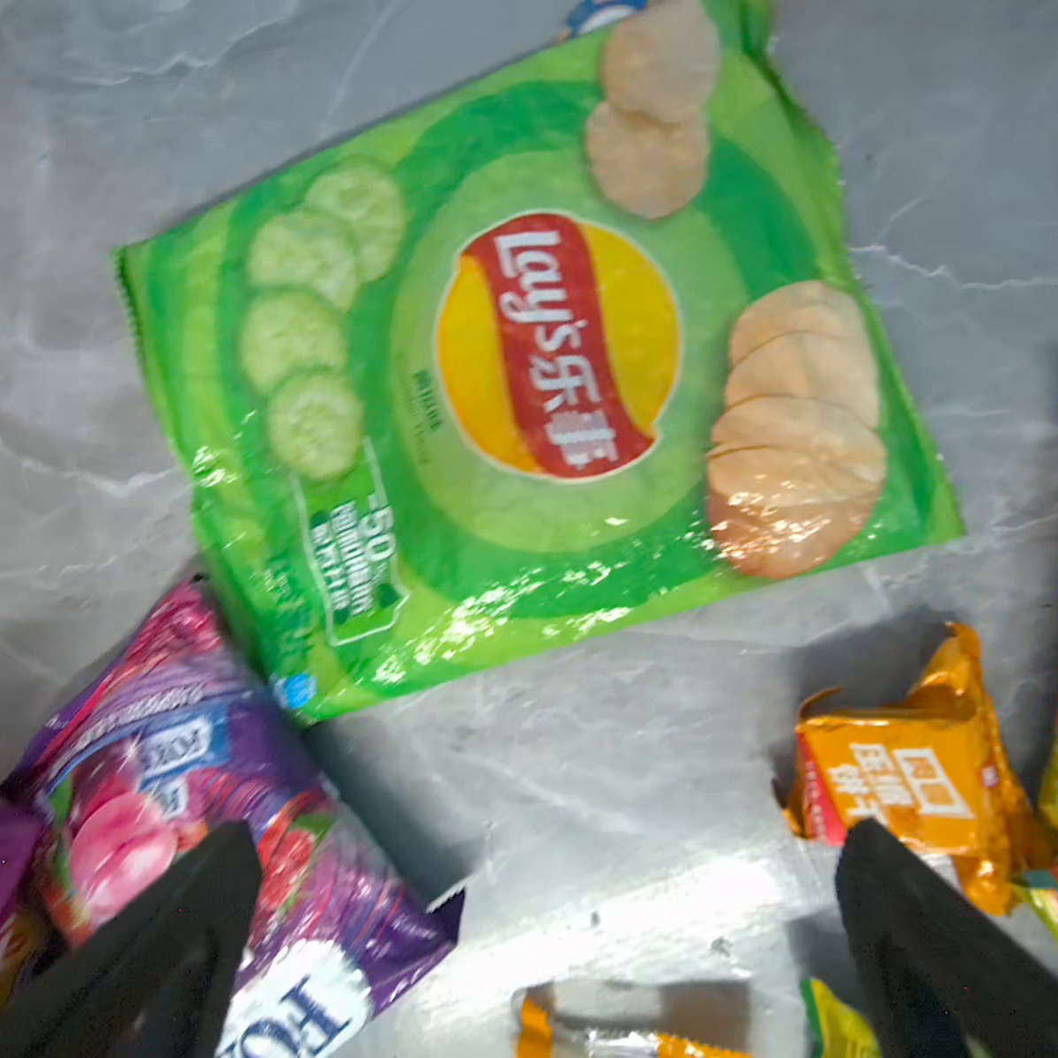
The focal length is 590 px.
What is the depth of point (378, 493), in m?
0.203
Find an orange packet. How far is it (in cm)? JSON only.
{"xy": [909, 765], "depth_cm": 15.3}
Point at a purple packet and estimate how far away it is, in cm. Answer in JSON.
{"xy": [174, 751], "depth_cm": 19.2}
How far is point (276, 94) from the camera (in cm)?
22.6
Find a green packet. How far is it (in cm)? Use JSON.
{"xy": [532, 398], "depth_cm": 18.5}
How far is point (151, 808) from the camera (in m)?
0.191
